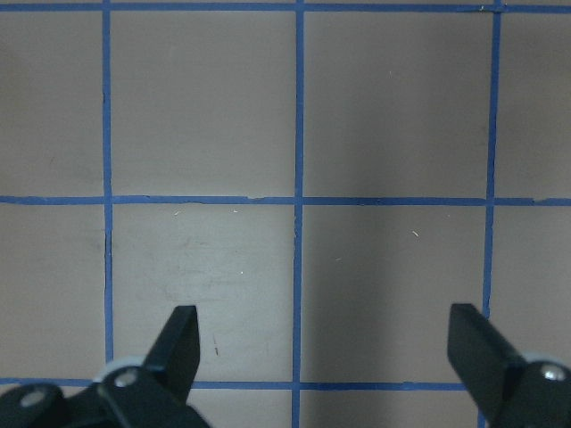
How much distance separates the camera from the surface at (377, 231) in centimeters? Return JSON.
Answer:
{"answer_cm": 52}
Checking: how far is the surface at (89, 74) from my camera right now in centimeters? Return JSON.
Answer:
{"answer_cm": 52}
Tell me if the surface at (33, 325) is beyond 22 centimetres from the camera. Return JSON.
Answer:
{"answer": true}
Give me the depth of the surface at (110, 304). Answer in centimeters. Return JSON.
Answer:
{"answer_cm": 53}
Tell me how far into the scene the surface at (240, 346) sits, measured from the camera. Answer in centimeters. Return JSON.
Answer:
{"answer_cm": 53}
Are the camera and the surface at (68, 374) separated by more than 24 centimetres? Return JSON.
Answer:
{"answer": true}
